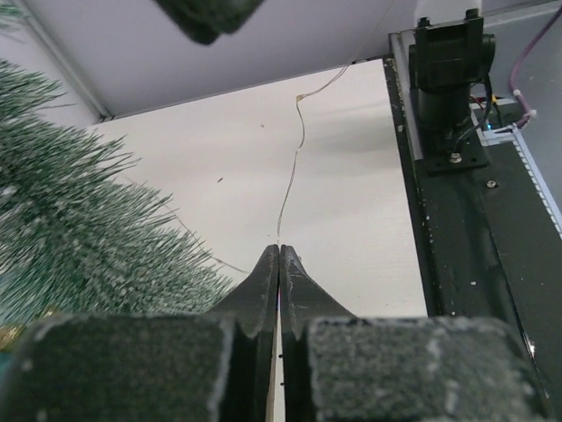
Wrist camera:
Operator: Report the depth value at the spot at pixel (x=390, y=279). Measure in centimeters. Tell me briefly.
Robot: In camera coordinates, the spot at pixel (x=390, y=279) has a depth of 37.2 centimeters.
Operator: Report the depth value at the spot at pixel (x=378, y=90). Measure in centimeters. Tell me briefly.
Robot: In camera coordinates, the spot at pixel (x=378, y=90) has a depth of 60.2 centimeters.
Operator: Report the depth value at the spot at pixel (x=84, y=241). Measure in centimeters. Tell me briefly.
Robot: In camera coordinates, the spot at pixel (x=84, y=241) has a depth of 20.8 centimeters.
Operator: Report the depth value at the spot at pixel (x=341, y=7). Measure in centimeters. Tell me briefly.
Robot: In camera coordinates, the spot at pixel (x=341, y=7) has a depth of 67.8 centimeters.
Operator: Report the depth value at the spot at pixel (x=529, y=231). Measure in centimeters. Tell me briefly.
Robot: In camera coordinates, the spot at pixel (x=529, y=231) has a depth of 35.3 centimeters.
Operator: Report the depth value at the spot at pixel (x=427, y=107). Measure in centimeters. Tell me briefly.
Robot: In camera coordinates, the spot at pixel (x=427, y=107) has a depth of 46.0 centimeters.
